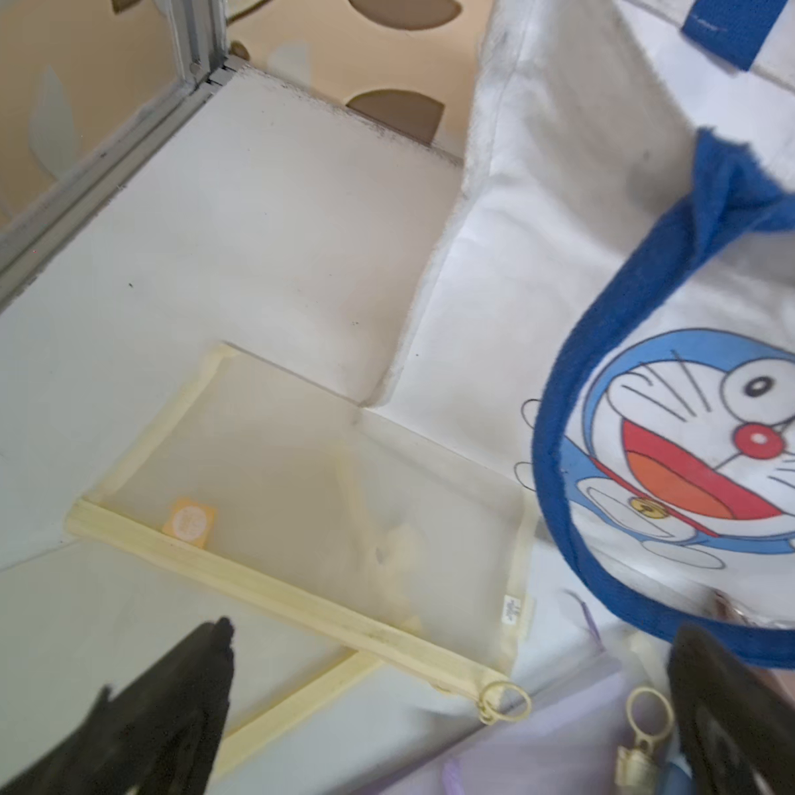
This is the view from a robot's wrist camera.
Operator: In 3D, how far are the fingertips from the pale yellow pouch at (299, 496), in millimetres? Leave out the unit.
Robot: 194
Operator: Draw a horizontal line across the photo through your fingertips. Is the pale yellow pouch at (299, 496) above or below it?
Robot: above
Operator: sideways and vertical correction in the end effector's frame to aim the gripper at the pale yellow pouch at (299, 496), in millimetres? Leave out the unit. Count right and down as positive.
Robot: -90, 83
